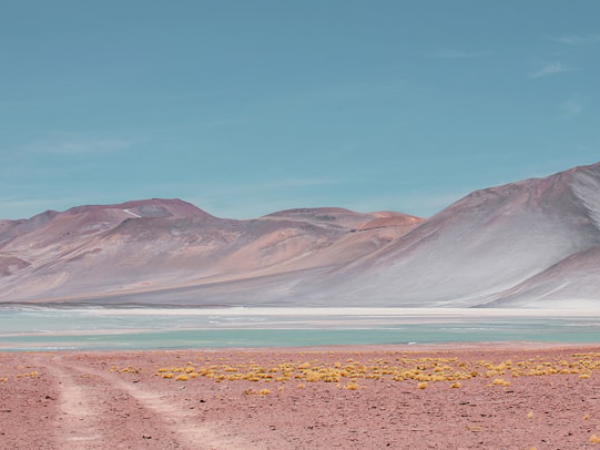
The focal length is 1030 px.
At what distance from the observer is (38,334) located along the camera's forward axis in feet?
214

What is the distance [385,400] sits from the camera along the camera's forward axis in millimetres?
19544

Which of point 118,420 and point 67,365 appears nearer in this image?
point 118,420

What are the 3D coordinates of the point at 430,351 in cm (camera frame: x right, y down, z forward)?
(517, 503, 4036)

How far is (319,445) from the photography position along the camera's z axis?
14.5 m

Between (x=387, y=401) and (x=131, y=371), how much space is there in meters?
11.2

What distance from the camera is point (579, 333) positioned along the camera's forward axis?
203 feet

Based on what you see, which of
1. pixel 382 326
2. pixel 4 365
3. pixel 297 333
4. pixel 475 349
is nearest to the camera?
pixel 4 365

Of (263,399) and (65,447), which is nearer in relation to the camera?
(65,447)

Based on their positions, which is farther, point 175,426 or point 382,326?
point 382,326

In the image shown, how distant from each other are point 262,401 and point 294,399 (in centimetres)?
64

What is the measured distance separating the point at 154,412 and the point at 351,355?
2005 centimetres

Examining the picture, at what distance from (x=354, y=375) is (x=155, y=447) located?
11.8 metres

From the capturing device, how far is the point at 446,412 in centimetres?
1765

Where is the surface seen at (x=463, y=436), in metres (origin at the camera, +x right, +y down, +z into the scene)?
(2.40, 3.11, 14.98)

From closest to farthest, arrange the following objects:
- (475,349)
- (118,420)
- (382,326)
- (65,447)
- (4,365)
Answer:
(65,447) → (118,420) → (4,365) → (475,349) → (382,326)

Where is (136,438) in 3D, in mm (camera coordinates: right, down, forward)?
(-2363, 3116, 15264)

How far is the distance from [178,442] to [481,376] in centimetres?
1164

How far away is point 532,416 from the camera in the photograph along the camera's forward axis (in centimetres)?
1675

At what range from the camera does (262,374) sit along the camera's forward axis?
84.8 feet

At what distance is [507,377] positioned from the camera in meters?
24.1

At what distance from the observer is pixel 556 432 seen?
1494cm

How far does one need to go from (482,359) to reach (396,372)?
826cm
